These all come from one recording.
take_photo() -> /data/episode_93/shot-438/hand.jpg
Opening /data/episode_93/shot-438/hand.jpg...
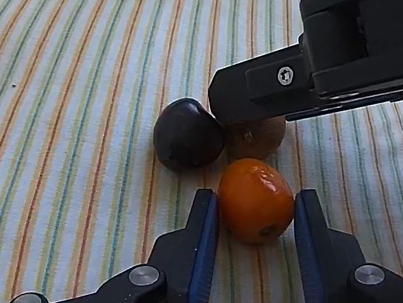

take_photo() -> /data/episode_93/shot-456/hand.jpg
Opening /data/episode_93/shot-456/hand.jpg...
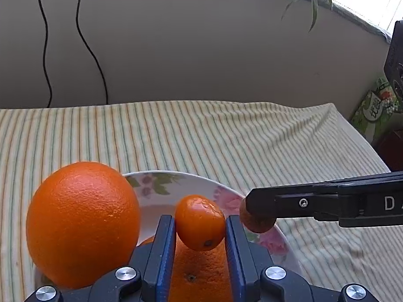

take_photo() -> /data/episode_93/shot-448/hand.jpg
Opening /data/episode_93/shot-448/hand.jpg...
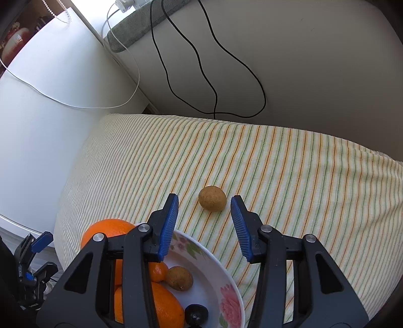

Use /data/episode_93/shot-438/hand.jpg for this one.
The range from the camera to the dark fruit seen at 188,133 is 12 centimeters.
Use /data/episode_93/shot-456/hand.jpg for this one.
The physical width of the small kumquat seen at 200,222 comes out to 2 centimeters.
